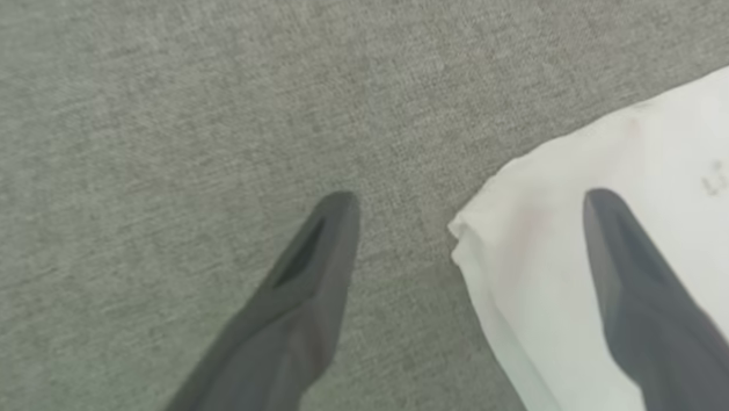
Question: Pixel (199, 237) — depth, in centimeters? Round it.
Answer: 15 cm.

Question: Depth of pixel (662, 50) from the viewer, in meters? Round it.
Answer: 0.15 m.

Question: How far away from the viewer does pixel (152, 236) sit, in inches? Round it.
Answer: 6 in.

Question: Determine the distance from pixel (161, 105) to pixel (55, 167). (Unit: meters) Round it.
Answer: 0.03 m.

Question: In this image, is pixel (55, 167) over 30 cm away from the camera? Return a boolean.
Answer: False

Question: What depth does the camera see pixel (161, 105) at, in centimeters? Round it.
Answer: 15 cm.

